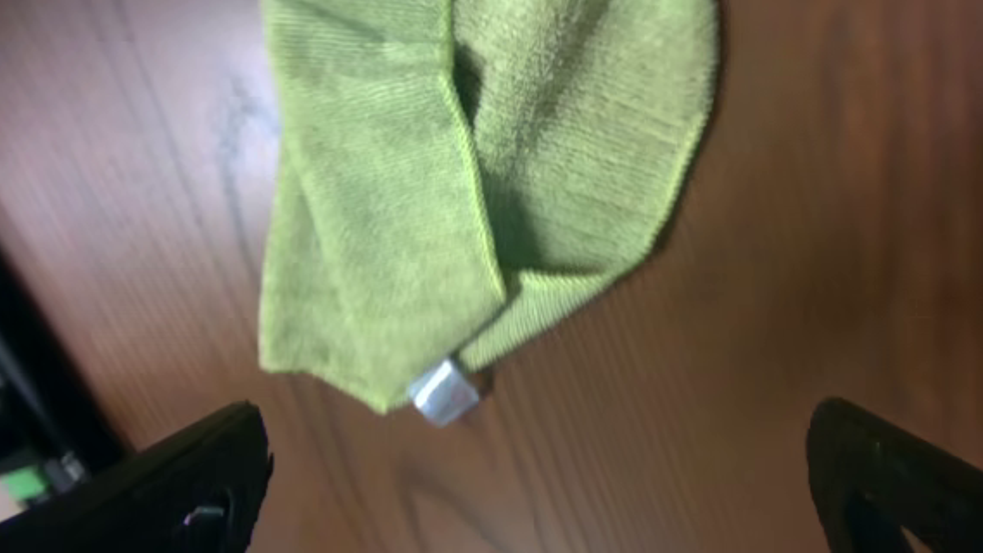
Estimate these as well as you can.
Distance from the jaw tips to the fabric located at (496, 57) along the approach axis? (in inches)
6

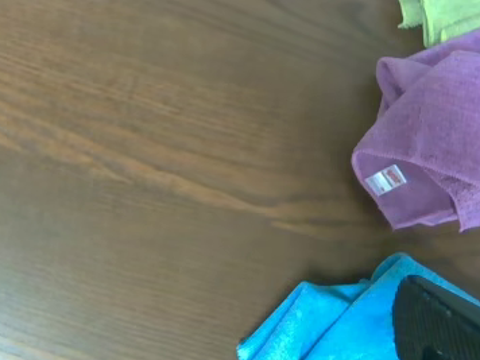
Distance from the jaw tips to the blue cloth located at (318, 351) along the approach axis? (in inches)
7

